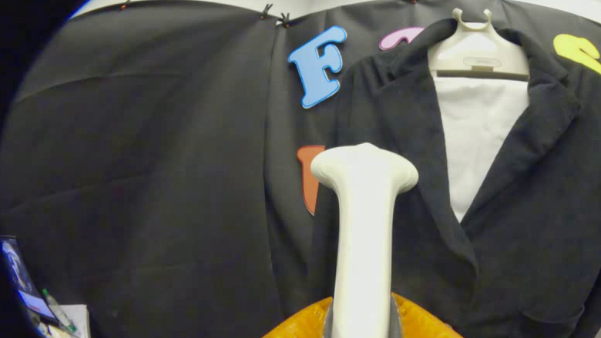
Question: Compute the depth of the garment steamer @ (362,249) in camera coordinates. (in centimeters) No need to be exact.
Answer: 11 centimeters

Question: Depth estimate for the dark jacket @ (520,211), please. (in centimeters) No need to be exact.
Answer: 17 centimeters

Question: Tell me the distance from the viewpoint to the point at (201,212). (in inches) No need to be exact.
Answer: 30 inches

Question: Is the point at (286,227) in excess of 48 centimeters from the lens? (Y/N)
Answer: Y

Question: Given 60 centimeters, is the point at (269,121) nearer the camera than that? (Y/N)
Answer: N

